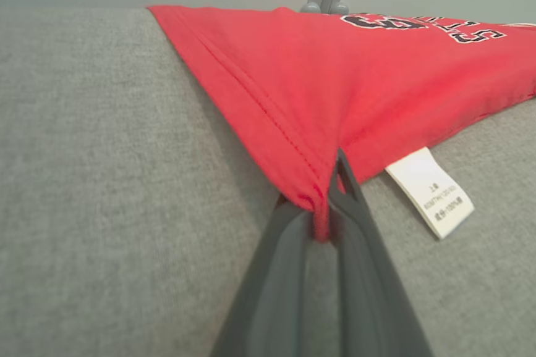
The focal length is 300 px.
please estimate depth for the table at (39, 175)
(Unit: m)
0.086 m.
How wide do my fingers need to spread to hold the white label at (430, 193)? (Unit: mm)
32 mm.
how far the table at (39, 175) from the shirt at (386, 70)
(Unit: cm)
14.4 cm.
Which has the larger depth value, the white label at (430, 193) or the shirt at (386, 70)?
The shirt.
